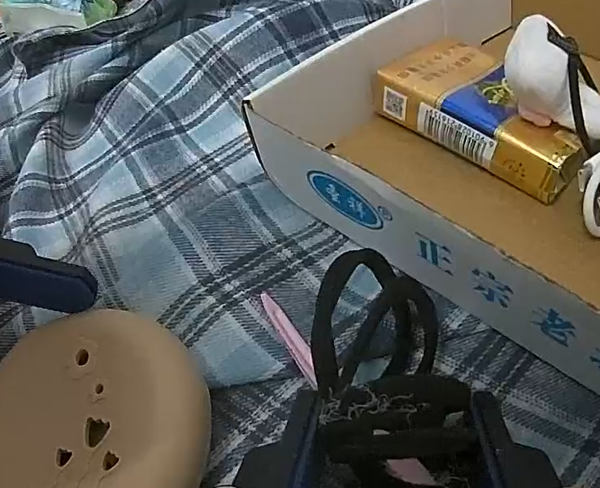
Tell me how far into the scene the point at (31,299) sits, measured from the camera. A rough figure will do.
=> approximately 140 millimetres
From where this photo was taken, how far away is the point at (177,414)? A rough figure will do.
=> approximately 121 millimetres
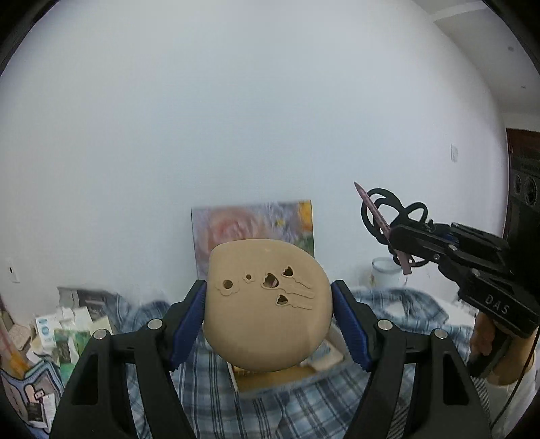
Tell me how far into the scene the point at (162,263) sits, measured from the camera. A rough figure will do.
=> approximately 475 millimetres
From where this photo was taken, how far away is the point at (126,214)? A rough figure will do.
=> approximately 426 millimetres
